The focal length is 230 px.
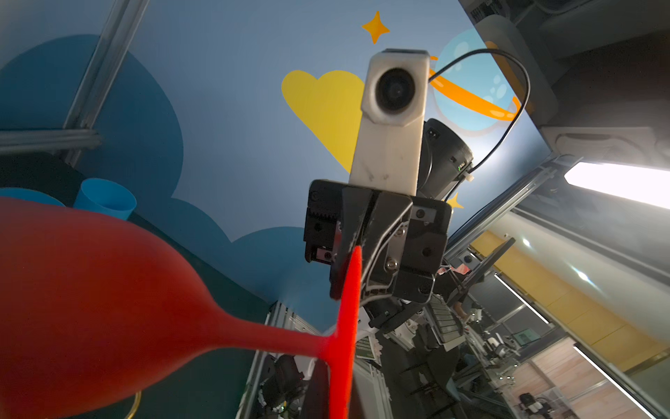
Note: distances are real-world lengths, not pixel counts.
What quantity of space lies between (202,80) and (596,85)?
332.4cm

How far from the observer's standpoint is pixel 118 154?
67.3 centimetres

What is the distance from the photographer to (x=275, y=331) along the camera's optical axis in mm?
92

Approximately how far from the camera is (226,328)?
0.294ft

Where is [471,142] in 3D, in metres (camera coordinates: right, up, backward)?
(0.409, 0.243, -0.679)

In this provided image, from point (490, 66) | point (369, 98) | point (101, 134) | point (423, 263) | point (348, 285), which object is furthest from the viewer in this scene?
point (101, 134)

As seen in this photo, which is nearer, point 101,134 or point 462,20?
point 462,20

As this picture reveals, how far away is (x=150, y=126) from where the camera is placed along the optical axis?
2.121 ft

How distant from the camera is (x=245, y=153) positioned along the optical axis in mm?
680

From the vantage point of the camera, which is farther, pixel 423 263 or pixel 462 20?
pixel 462 20

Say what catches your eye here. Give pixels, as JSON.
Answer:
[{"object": "red wine glass", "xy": [91, 308]}]

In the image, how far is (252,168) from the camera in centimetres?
69.7

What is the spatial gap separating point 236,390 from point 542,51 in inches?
135.23

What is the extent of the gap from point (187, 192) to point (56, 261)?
0.743 metres

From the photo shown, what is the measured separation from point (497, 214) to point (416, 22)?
54.4cm

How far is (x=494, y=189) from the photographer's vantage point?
0.732 m

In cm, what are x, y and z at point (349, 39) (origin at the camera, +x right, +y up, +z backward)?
(4.8, 44.3, -57.8)

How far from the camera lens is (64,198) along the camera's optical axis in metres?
0.564
